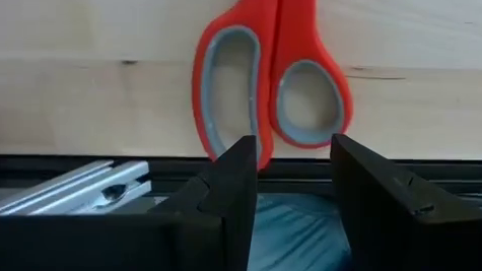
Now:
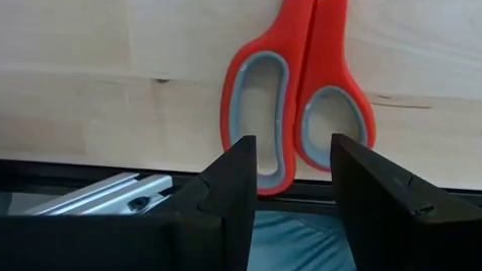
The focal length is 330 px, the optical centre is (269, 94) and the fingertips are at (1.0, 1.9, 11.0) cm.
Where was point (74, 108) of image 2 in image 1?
[38, 96]
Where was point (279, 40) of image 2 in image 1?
[248, 13]
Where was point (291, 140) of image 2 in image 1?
[267, 119]
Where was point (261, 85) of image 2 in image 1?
[231, 62]
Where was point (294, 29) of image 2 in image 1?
[264, 2]
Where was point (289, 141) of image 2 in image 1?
[265, 120]
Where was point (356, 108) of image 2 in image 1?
[332, 82]
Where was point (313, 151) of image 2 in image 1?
[290, 129]
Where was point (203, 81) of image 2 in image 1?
[171, 60]
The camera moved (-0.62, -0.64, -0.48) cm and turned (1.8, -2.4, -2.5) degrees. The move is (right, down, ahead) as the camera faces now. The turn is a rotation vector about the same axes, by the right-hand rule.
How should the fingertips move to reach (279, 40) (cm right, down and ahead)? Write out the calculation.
Same point in image 1: (248, 13)
Lens distortion: small
With the camera's turn undone = (248, 13) rotated by (-1.8, 2.4, 2.5) degrees = (265, 23)
Shift in y = 23 - 40 = -17 px
Pixels from centre = 23 - 94 = -71 px
Depth = (focal length * move down - pixels from centre * move ahead) / shift = (330 * (-0.64) - (-71) * (-0.48)) / (-17) = (-211.2 - 34.08) / (-17) = -245.28 / (-17) = 14.4 cm
Right of the camera = (x - centre x) * depth / focal length = (279 - 269) * 14.4 / 330 = 0.4 cm
Down from the camera = (y - centre y) * depth / focal length = (40 - 94) * 14.4 / 330 = -2.4 cm
From the fingertips = (right, down, depth) - fingertips = (0.4, -2.4, 14.4) - (1.0, 1.9, 11.0) = (-0.6, -4.3, 3.4) cm
Between the fingers? no
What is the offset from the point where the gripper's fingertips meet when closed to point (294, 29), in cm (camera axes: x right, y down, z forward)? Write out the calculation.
Same point in image 1: (264, 2)
Lens distortion: small
With the camera's turn undone = (264, 2) rotated by (-1.8, 2.4, 2.5) degrees = (282, 13)
Shift in y = 13 - 29 = -16 px
Pixels from centre = 13 - 94 = -81 px
Depth = (focal length * move down - pixels from centre * move ahead) / shift = (330 * (-0.64) - (-81) * (-0.48)) / (-16) = (-211.2 - 38.88) / (-16) = -250.08 / (-16) = 15.6 cm
Right of the camera = (x - centre x) * depth / focal length = (294 - 269) * 15.6 / 330 = 1.2 cm
Down from the camera = (y - centre y) * depth / focal length = (29 - 94) * 15.6 / 330 = -3.1 cm
From the fingertips = (right, down, depth) - fingertips = (1.2, -3.1, 15.6) - (1.0, 1.9, 11.0) = (0.2, -5.0, 4.6) cm
Between the fingers? no
